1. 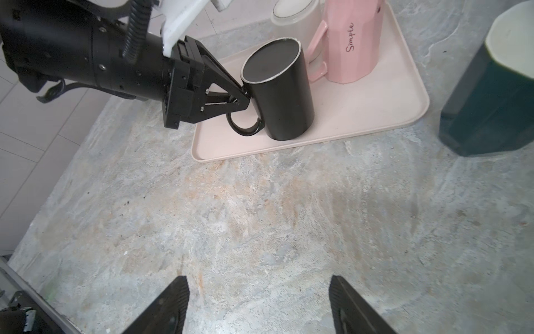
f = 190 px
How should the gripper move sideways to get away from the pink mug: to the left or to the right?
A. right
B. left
B

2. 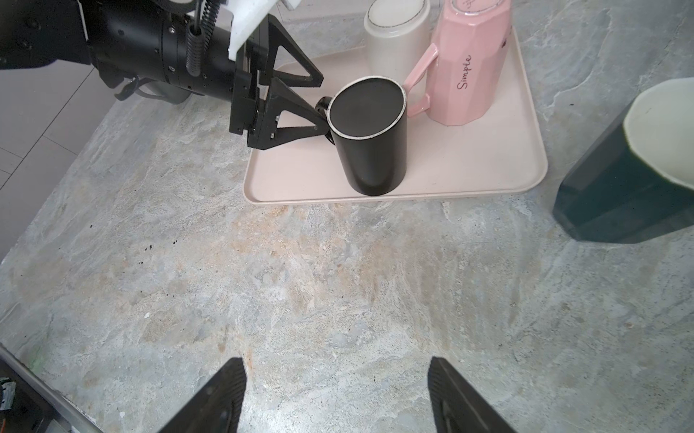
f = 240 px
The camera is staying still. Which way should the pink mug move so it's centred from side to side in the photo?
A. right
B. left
B

